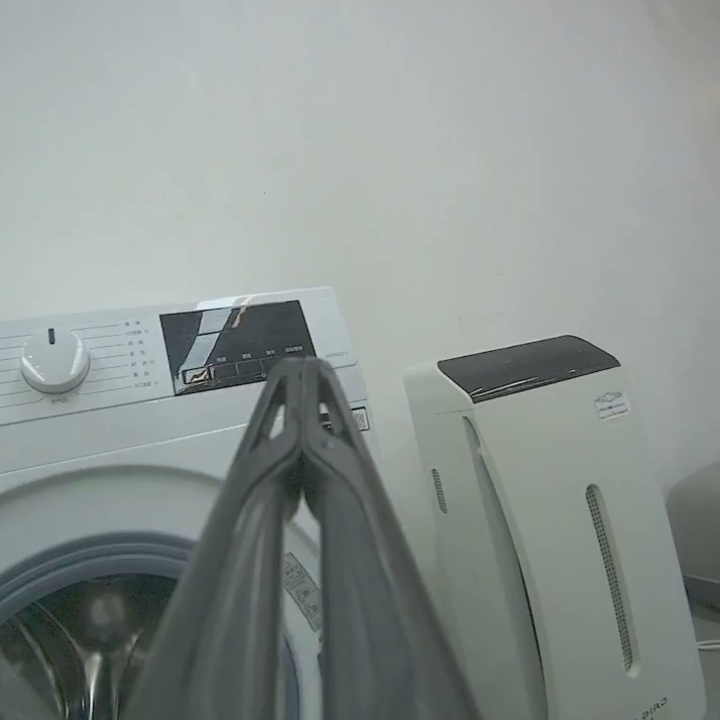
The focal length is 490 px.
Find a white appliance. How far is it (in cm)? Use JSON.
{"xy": [560, 592], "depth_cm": 75.8}
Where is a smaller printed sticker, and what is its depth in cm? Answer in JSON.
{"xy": [609, 403], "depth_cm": 87.4}
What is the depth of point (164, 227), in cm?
101.3
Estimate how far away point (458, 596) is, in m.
0.894
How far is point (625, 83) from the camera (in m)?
1.459
